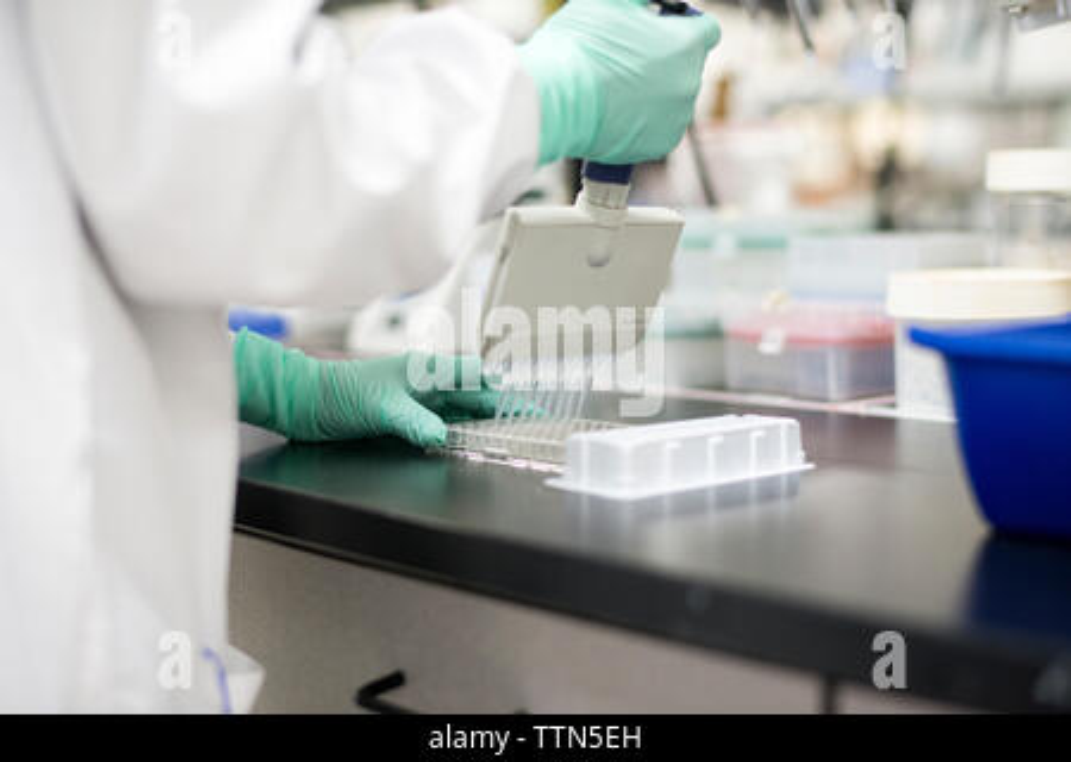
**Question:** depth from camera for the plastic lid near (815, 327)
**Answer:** The depth is 1.415m.

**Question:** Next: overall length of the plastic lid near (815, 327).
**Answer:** 0.123m end to end.

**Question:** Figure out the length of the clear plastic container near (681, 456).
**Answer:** Around 0.140m long.

